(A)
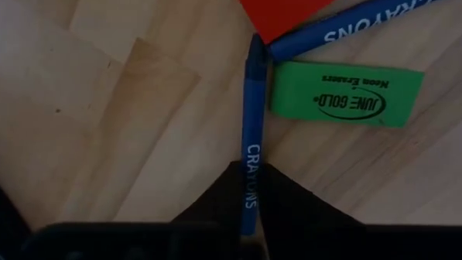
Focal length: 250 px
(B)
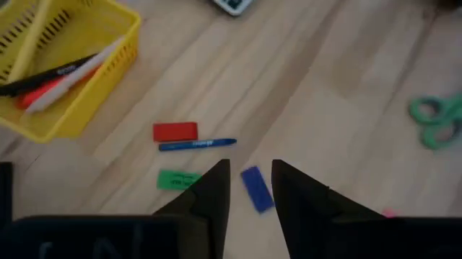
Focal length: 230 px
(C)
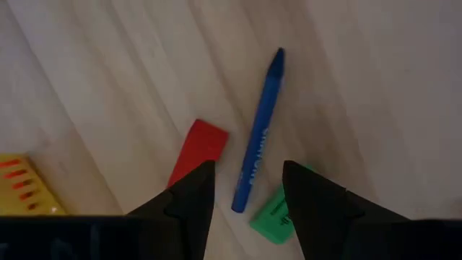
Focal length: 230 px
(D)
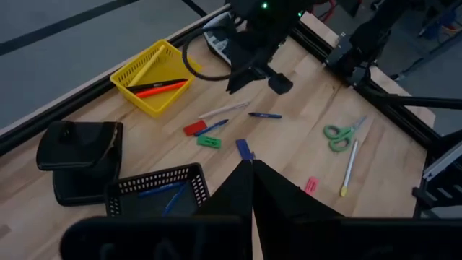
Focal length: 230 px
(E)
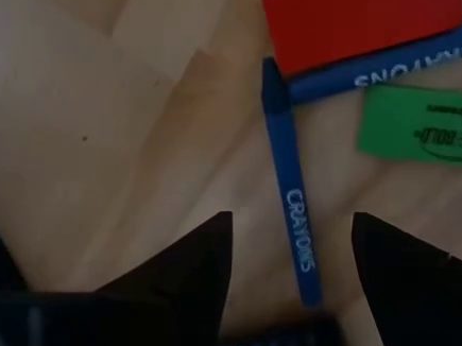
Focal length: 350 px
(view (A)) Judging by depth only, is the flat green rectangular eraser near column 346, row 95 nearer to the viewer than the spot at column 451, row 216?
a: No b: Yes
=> b: Yes
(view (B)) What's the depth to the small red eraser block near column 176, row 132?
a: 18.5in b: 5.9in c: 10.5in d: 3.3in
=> c: 10.5in
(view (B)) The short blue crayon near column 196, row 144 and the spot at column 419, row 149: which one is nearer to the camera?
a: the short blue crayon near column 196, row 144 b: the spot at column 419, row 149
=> a: the short blue crayon near column 196, row 144
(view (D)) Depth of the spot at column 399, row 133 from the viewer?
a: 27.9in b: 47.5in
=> a: 27.9in
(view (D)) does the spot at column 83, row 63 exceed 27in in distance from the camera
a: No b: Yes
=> b: Yes
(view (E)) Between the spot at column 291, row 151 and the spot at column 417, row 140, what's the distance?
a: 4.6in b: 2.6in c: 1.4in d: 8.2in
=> c: 1.4in
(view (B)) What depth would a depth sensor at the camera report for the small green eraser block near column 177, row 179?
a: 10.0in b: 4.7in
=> a: 10.0in
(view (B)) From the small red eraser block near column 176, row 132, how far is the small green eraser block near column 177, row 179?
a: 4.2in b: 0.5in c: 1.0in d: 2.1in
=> d: 2.1in
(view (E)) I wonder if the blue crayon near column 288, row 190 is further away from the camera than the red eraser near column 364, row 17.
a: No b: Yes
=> b: Yes
